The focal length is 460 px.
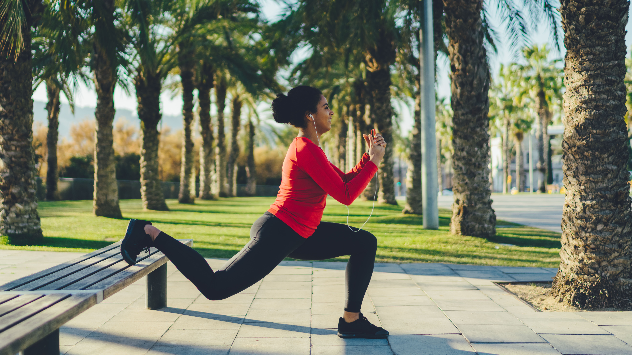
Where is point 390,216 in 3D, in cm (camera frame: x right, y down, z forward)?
(203, 108, 1266)

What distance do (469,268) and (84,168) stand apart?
1151 inches

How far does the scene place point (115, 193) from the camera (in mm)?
12047

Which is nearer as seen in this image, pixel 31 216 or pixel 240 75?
pixel 31 216

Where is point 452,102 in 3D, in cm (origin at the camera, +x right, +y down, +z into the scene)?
(260, -143, 880)

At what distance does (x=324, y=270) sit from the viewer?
230 inches

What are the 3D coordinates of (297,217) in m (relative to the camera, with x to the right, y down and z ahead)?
(-0.12, 0.26, 2.93)

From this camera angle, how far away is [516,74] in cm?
3759

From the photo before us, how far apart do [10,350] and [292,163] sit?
175 cm

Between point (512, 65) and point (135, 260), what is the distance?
126ft

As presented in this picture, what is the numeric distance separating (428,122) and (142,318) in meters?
7.92

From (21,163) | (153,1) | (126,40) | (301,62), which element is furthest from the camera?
(301,62)

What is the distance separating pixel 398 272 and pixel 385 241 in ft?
8.87

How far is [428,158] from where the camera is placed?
1023 cm

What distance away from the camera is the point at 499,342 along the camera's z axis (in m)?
3.16

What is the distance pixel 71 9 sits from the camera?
8320 millimetres

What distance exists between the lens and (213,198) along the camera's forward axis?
23281mm

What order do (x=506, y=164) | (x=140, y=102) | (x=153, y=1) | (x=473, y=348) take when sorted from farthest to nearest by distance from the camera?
1. (x=506, y=164)
2. (x=140, y=102)
3. (x=153, y=1)
4. (x=473, y=348)

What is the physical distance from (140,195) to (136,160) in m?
3.45

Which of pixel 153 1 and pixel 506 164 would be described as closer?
pixel 153 1

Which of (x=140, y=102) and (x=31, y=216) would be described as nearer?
(x=31, y=216)

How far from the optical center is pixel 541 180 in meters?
40.6

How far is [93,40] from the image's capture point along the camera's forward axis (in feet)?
35.8
